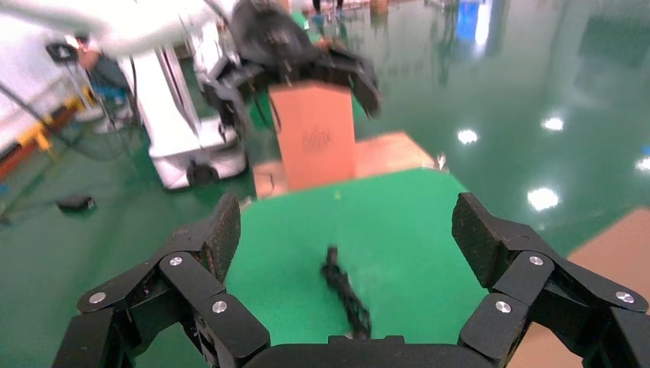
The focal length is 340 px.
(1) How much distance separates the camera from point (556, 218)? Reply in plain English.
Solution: Point (556, 218) has a depth from the camera of 61.6 cm.
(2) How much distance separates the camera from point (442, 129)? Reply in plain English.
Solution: Point (442, 129) has a depth from the camera of 89.2 cm.
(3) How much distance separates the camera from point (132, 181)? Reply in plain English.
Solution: Point (132, 181) has a depth from the camera of 88.6 cm.
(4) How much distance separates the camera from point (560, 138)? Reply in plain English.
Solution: Point (560, 138) has a depth from the camera of 82.0 cm.
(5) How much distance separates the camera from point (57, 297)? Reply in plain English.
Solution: Point (57, 297) has a depth from the camera of 58.8 cm.
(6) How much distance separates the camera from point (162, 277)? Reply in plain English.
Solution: Point (162, 277) has a depth from the camera of 9.9 cm.
